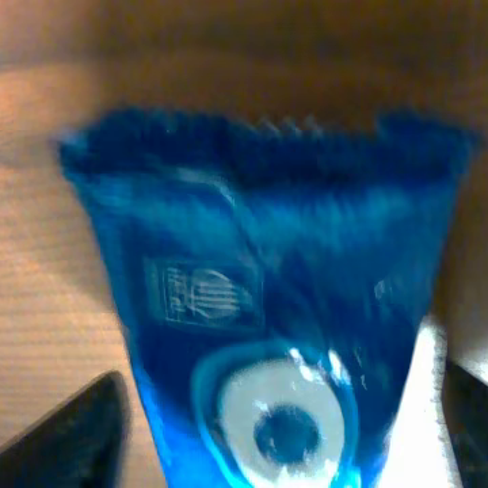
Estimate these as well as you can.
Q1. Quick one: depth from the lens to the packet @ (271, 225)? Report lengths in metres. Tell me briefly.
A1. 0.060 meters.

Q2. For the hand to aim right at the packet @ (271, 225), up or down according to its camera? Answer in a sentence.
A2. Go up.

